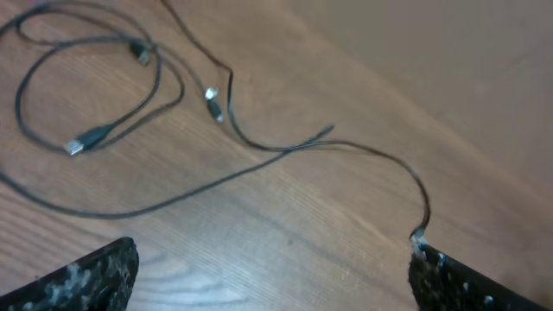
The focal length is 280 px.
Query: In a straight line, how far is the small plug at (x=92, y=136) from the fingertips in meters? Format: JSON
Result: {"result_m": 0.268}
